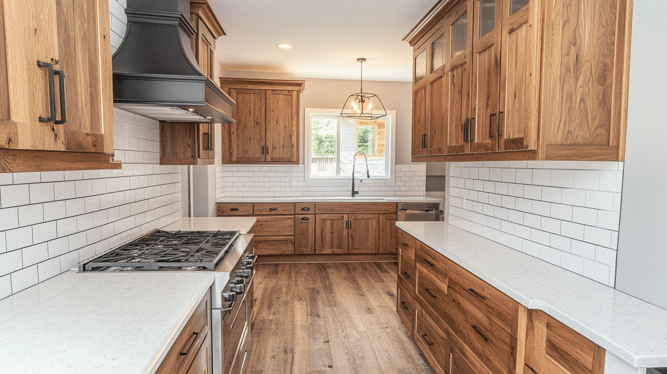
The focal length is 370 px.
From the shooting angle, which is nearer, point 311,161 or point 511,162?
point 511,162

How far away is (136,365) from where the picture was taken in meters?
0.88

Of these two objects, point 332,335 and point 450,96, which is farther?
point 332,335

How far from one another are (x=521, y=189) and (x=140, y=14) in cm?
247

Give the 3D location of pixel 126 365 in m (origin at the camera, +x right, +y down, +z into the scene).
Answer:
(-0.50, 0.43, 0.88)

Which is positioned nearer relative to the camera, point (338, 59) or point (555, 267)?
point (555, 267)

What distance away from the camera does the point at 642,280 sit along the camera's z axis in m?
1.42

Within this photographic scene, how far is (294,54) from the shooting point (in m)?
4.42

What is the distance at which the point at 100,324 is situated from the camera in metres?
1.11

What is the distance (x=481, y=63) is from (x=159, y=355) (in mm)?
2041

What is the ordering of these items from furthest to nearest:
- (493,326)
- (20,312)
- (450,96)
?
(450,96), (493,326), (20,312)

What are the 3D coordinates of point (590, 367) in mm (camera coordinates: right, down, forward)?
(824, 580, 1172)

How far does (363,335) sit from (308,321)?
1.75 feet

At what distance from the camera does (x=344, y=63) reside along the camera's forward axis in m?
4.76

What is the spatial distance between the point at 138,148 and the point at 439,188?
4721mm

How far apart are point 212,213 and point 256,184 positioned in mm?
985

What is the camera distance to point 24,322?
112 centimetres

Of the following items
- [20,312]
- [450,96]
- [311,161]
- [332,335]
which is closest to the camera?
[20,312]

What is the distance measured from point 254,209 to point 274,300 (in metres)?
1.53

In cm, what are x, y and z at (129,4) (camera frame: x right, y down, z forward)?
(-123, -110, 221)

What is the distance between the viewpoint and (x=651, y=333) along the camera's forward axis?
1141 mm

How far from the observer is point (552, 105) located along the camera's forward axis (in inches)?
61.2

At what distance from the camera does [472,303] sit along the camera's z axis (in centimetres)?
185
